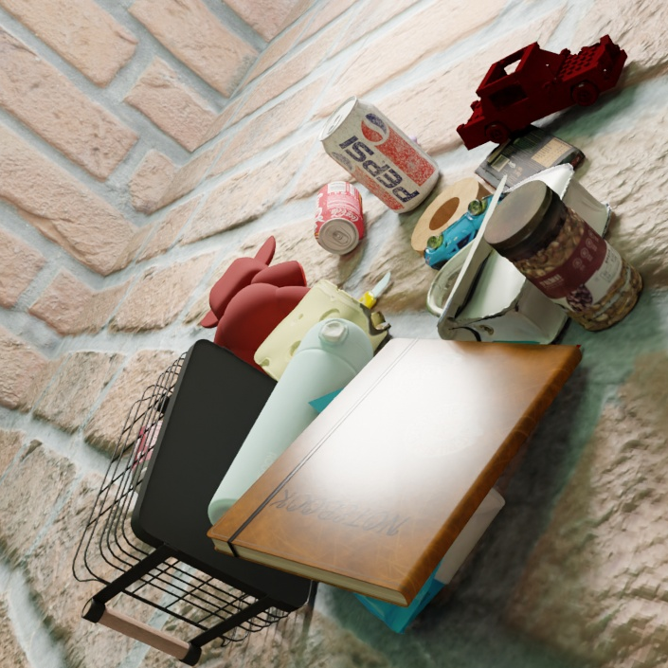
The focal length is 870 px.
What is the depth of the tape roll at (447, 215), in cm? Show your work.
Opposite edges: (410, 240), (479, 181)
True size ~ 9.4 cm
Size in pixels = sqrt((479 - 410)**2 + (240 - 181)**2) = 91 px
Distance = focal length * true size / size in pixels = 870 * 9.4 / 91 = 89.9 cm
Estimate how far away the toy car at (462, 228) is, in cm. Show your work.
Opposite edges: (423, 257), (492, 198)
True size ~ 8.5 cm
Size in pixels = sqrt((492 - 423)**2 + (257 - 198)**2) = 91 px
Distance = focal length * true size / size in pixels = 870 * 8.5 / 91 = 81.3 cm
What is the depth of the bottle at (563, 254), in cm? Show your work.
Opposite edges: (500, 199), (627, 315)
True size ~ 12.0 cm
Size in pixels = sqrt((627 - 500)**2 + (315 - 199)**2) = 172 px
Distance = focal length * true size / size in pixels = 870 * 12.0 / 172 = 60.7 cm
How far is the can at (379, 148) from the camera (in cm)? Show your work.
Opposite edges: (332, 114), (427, 196)
True size ~ 14.8 cm
Size in pixels = sqrt((427 - 332)**2 + (196 - 114)**2) = 125 px
Distance = focal length * true size / size in pixels = 870 * 14.8 / 125 = 103.0 cm
